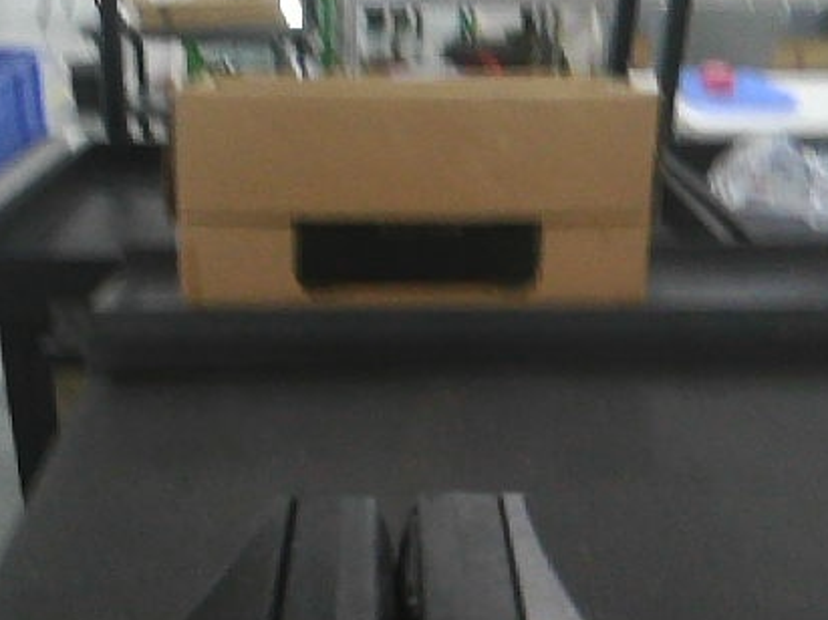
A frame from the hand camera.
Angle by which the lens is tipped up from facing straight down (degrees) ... 64 degrees
